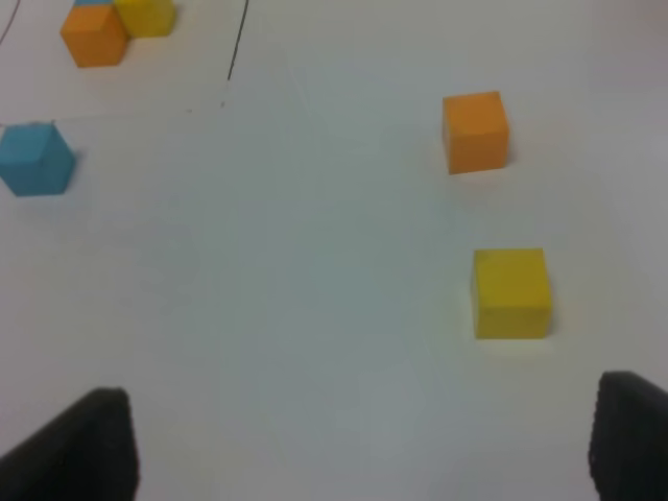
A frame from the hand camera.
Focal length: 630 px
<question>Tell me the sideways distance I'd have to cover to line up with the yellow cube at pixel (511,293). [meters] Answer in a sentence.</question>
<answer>Taken left-right from the claw, the yellow cube at pixel (511,293) is located 0.098 m to the right.</answer>
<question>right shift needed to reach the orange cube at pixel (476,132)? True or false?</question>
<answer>true</answer>
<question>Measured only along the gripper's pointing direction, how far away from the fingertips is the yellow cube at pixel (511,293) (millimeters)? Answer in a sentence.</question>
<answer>The yellow cube at pixel (511,293) lies ahead of the gripper tips, along the gripper axis, by 204 mm.</answer>
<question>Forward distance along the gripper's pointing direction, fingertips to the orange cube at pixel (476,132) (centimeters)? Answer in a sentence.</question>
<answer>In the pointing direction, the distance still to close between the jaws and the orange cube at pixel (476,132) is 31.5 cm.</answer>
